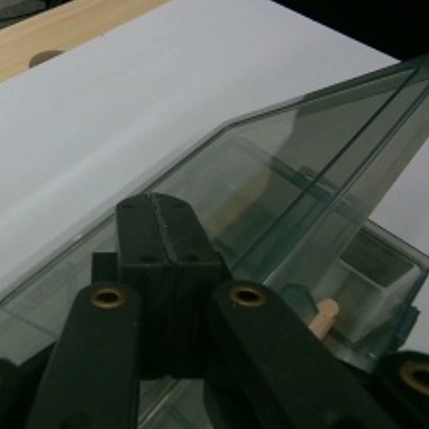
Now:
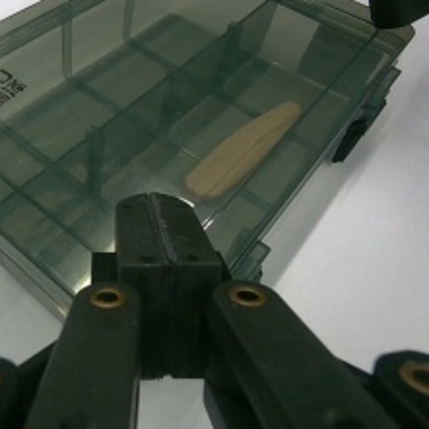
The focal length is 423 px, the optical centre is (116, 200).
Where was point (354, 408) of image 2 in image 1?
on the gripper
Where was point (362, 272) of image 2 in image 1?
out of view
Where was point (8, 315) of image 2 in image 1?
out of view
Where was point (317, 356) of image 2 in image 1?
on the gripper
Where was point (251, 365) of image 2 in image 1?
on the gripper
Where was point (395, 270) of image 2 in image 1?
out of view
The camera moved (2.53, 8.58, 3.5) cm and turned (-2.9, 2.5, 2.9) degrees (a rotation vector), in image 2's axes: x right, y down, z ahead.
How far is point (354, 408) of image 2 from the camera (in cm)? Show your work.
Match in image 1: it moves with the camera, so can't triangulate
Depth ≈ 4.7 cm
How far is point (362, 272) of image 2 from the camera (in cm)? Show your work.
Match in image 1: out of view, so can't triangulate
Depth ≈ 17.3 cm
